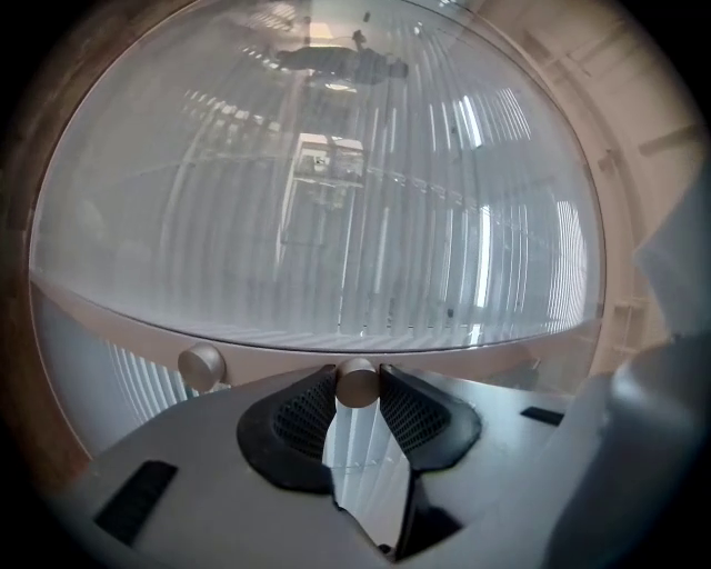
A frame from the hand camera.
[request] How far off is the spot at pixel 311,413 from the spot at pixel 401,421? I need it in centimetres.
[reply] Approximately 4.7 cm
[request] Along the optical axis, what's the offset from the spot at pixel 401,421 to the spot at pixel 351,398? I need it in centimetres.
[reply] Approximately 2.2 cm
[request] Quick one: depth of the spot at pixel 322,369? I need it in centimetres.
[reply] Approximately 9.1 cm
